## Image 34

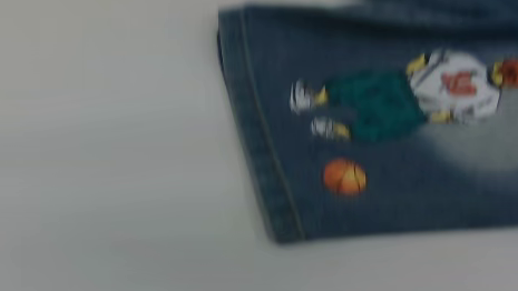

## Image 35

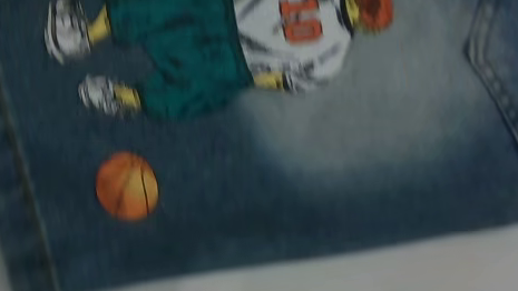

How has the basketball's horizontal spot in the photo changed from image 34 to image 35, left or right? Left
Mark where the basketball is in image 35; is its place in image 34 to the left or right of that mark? Right
